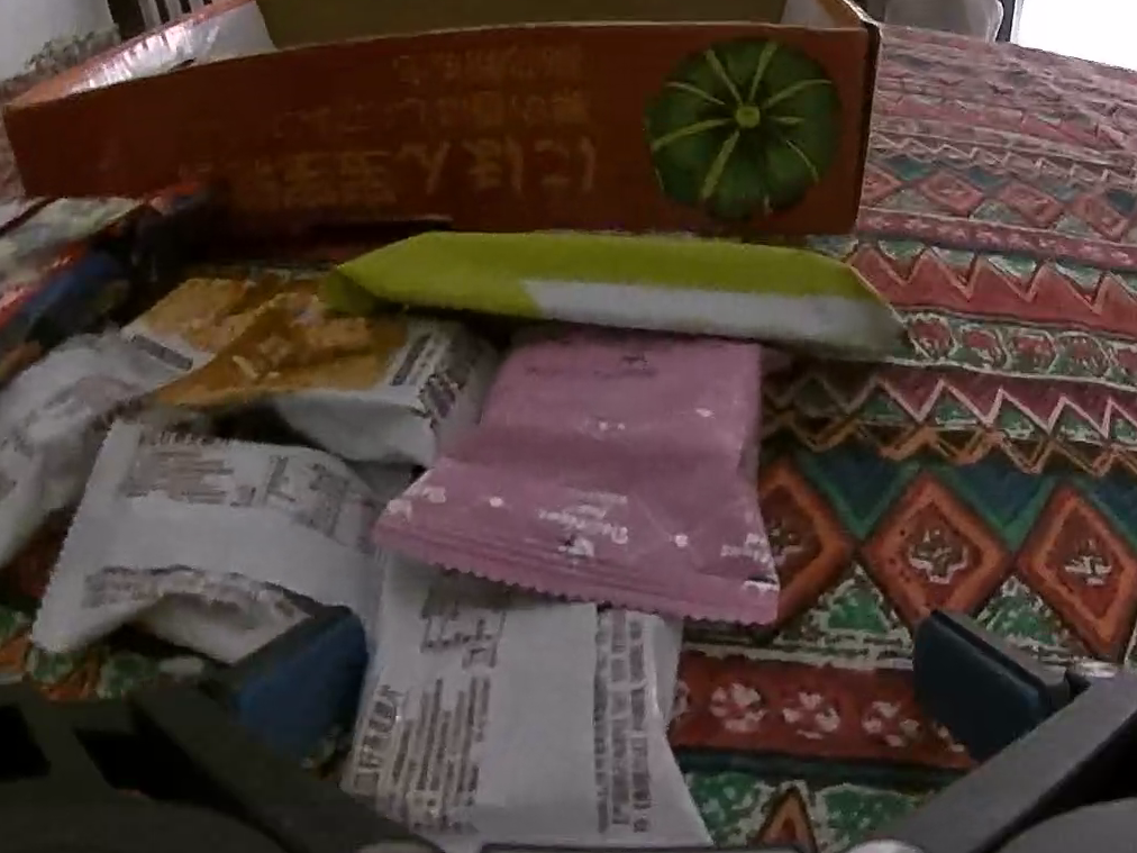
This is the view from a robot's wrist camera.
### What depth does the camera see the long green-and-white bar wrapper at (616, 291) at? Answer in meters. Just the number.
0.194

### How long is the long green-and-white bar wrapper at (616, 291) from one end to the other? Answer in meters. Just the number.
0.131

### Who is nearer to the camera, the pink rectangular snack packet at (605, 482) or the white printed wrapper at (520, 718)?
white printed wrapper

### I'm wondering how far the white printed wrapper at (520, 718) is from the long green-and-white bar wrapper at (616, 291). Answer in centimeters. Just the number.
10.3

